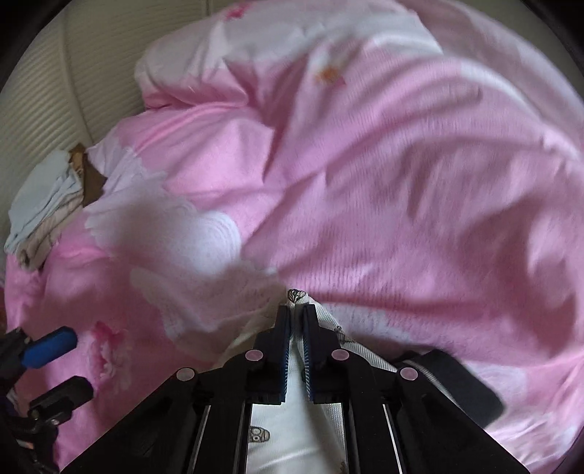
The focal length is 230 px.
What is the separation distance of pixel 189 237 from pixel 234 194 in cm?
7.3

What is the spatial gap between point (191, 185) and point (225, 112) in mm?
135

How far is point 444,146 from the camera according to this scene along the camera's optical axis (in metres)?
0.138

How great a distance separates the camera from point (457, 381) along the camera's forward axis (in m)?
0.082

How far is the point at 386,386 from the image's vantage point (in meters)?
0.065

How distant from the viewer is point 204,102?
11.61 inches

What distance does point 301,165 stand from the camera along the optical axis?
225mm

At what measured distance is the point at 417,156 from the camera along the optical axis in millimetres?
155

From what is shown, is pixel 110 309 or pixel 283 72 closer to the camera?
pixel 110 309

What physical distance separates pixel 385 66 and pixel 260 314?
0.770 ft

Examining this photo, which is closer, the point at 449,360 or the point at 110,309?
the point at 449,360

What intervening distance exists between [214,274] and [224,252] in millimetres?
23

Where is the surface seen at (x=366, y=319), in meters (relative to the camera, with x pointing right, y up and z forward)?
(0.042, -0.040, 0.123)

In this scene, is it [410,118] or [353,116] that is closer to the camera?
[410,118]

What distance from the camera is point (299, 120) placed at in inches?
8.10

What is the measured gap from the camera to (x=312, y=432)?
93 mm

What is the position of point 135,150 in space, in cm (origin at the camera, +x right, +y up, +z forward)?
(-25.9, 16.3, 26.8)

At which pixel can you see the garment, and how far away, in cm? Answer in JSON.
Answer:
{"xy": [292, 430], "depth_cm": 9.5}
